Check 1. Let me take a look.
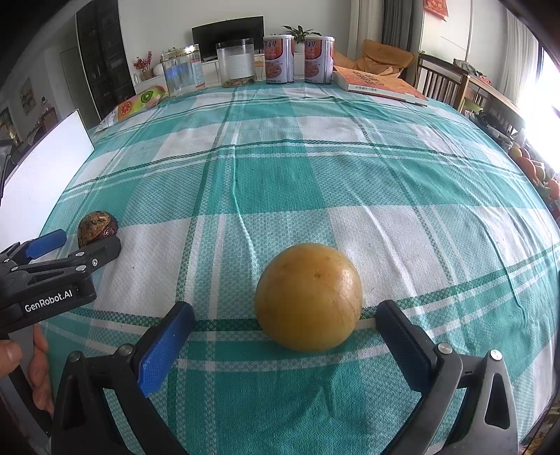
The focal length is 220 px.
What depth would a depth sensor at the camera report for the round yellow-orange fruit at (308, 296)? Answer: approximately 7.2 cm
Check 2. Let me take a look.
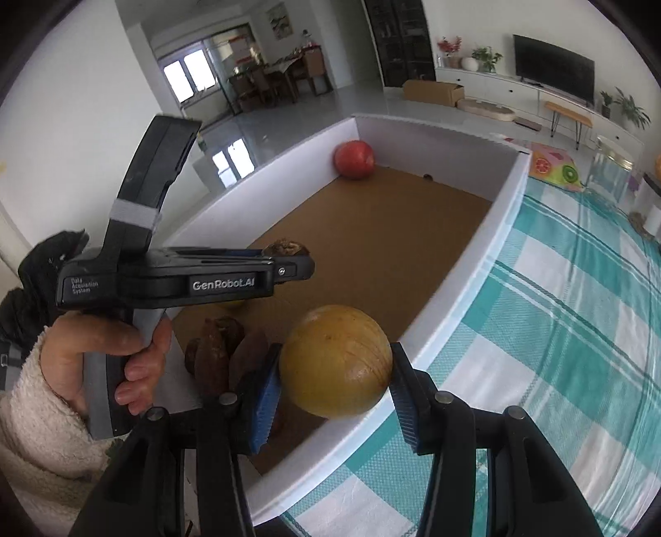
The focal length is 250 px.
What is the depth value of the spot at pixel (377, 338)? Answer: approximately 9.3 cm
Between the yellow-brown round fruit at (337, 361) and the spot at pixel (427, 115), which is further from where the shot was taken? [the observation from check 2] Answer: the spot at pixel (427, 115)
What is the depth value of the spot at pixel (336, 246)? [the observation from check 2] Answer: approximately 32.5 cm
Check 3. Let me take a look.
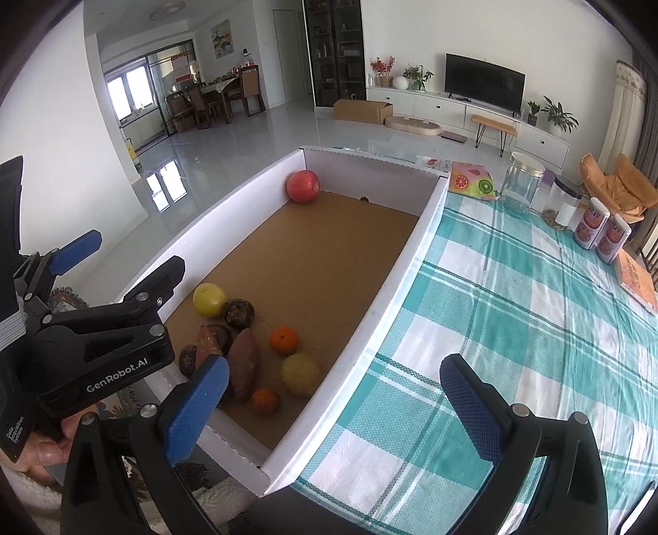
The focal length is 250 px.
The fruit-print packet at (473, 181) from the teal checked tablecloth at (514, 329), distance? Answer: approximately 35.6 cm
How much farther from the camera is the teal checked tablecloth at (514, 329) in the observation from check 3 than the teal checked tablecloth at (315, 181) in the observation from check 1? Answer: 12.3 cm
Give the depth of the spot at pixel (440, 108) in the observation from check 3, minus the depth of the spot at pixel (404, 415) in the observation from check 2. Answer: 197.2 cm
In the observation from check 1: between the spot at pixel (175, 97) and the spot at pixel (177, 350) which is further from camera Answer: the spot at pixel (175, 97)
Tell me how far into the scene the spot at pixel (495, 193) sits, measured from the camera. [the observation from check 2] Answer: approximately 29.5 cm
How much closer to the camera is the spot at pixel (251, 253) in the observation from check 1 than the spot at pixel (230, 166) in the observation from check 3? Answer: 190.2 cm
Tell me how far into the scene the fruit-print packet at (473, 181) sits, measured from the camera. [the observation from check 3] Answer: approximately 48.0 cm
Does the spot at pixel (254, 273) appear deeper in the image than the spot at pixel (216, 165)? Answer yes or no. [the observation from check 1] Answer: no
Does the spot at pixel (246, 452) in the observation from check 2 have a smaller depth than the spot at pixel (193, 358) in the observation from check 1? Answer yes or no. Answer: yes
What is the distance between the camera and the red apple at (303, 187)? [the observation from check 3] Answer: approximately 45.9 cm
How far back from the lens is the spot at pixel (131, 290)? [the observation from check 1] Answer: approximately 11.4 cm
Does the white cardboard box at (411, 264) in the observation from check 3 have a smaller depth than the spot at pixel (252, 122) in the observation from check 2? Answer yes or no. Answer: yes
